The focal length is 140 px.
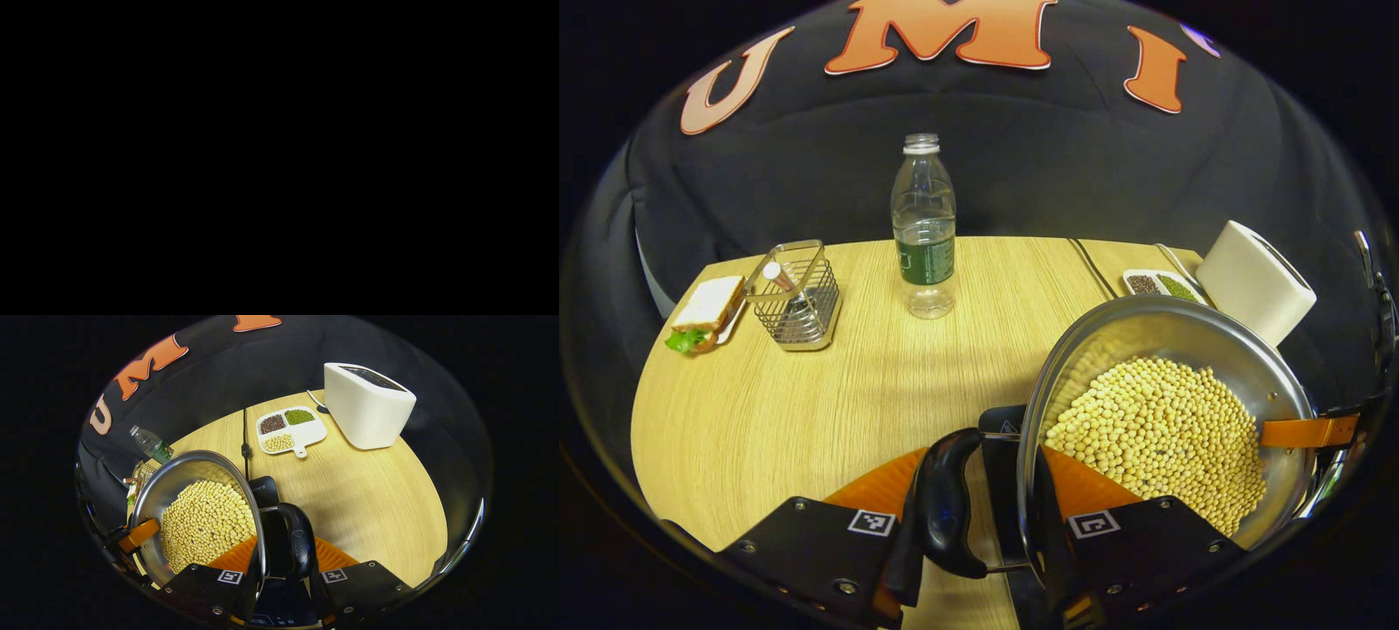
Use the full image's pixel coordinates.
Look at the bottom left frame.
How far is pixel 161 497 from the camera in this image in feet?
0.637

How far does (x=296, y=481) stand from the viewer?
0.819 feet

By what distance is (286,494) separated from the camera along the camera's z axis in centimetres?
24.2

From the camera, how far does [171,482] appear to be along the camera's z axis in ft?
0.643

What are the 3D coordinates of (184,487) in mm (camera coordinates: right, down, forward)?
(-176, 23, 214)

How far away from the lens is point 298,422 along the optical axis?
0.964 ft

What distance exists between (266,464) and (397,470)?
0.885ft

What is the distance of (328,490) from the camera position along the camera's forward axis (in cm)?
22.8

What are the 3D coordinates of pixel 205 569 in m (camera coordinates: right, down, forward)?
(-0.048, 0.068, 0.061)

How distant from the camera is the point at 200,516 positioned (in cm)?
18.0

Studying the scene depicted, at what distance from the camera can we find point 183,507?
0.643ft

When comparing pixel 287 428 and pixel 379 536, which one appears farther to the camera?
pixel 287 428

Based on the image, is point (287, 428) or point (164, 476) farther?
point (287, 428)

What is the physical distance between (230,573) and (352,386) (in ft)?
0.904

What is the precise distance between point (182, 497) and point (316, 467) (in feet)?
0.834

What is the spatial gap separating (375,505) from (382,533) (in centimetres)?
5.9

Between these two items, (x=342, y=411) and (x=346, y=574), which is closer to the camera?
(x=346, y=574)
